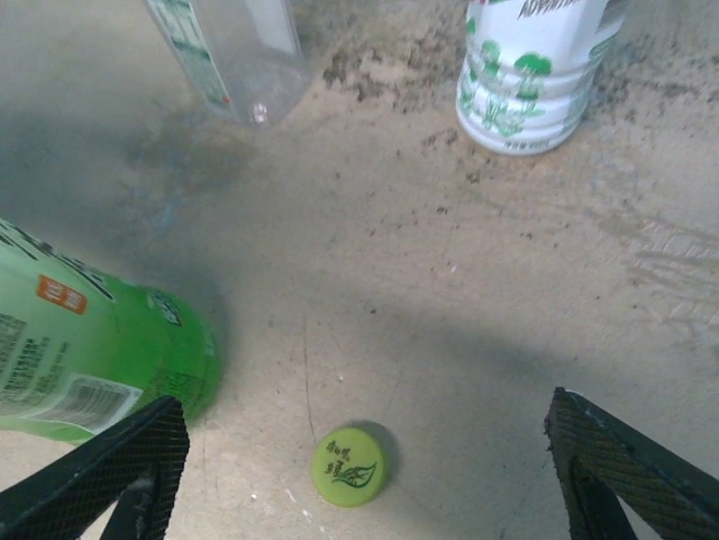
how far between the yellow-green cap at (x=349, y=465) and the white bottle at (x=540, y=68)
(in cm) ~17.9 cm.
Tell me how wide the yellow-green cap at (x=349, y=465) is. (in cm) ~3.0 cm.
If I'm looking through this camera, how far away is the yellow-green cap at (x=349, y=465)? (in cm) ~17.3 cm.
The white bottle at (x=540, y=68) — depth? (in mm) ~182 mm.
